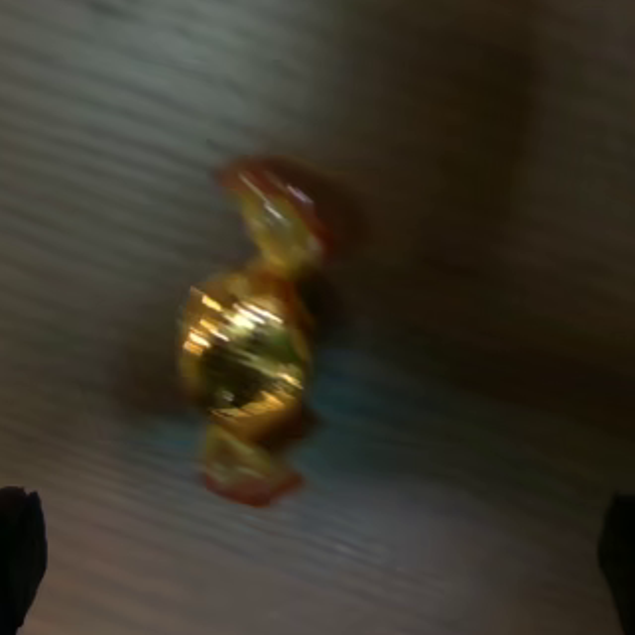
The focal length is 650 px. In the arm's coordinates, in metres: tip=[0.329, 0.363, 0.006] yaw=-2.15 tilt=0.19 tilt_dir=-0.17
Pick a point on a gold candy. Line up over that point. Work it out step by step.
Gold candy: at (245, 338)
Where the gripper would land: (339, 442)
Gap right in the picture ≈ -0.013 m
Gap up in the picture ≈ 0.022 m
Picture right, in the arm's axes = (cos(yaw), sin(yaw)) = (cos(-2.15), sin(-2.15)) = (-0.547, -0.837)
Picture up, in the arm's axes = (-sin(yaw), cos(yaw)) = (0.837, -0.547)
Move = gap right × picture right + gap up × picture up = -0.013 × (-0.547, -0.837) + 0.022 × (0.837, -0.547) = (0.026, -0.001) m
Target = tip + move = (0.329, 0.363) + (0.026, -0.001) = (0.355, 0.362) m
Length of the move = √(0.026² + (-0.001)²) = 0.026 m
Lined up before moving (within 0.02 m)? 0.026 ≥ 0.02, so no
